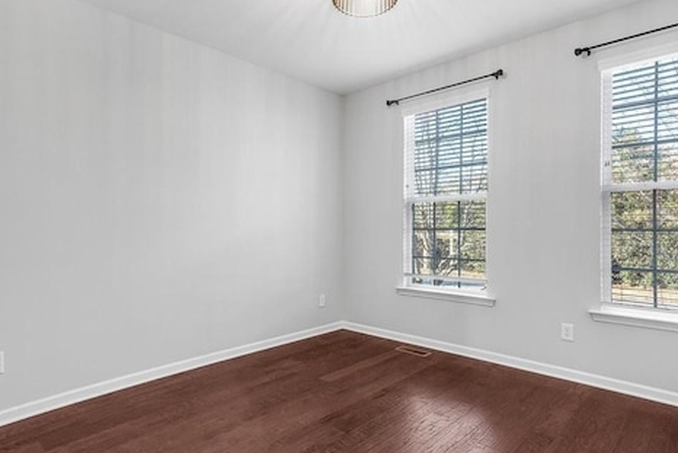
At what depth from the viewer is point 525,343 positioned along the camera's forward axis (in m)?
3.25

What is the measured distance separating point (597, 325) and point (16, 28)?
13.6 feet

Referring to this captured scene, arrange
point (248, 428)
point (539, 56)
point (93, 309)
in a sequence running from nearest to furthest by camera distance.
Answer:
point (248, 428)
point (93, 309)
point (539, 56)

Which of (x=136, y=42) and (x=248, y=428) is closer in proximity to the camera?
(x=248, y=428)

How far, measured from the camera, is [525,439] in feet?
7.06

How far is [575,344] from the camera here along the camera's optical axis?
300 cm

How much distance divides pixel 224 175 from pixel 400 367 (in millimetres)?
2159

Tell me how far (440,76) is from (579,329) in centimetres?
242

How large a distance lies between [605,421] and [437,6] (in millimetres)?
2763

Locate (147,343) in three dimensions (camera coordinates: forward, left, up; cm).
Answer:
(300, 140, -86)

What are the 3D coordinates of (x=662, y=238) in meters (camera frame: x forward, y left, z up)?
(2.75, -2.11, -0.08)

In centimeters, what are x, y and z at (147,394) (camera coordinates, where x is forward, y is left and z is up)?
(276, 130, -114)

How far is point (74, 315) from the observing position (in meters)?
2.65

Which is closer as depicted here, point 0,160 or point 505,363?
point 0,160

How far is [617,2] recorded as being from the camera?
2829mm

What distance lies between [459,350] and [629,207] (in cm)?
170

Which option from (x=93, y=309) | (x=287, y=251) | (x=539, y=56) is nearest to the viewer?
(x=93, y=309)

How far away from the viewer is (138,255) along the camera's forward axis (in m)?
2.97

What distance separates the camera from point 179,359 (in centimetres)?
319

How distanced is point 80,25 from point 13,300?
1779mm

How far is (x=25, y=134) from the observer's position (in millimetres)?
2470

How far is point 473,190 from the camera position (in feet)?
12.2

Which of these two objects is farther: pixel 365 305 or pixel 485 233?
pixel 365 305
